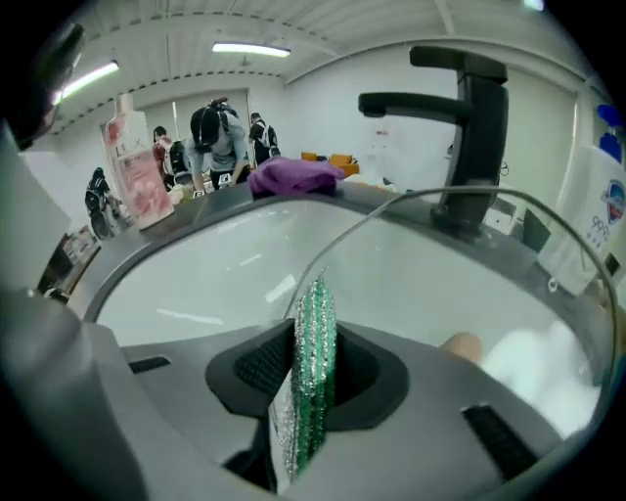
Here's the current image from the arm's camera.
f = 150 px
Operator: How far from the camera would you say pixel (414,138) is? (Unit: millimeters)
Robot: I'd estimate 1626 mm.
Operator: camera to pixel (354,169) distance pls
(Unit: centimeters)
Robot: 253.5 cm or so.
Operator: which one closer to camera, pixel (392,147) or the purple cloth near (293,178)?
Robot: The purple cloth near (293,178), it seems.
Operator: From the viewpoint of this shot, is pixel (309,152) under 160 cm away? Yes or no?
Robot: No.
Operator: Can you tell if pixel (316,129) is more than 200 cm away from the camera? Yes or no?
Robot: Yes.
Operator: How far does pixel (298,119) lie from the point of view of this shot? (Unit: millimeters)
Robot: Depth: 2964 mm.
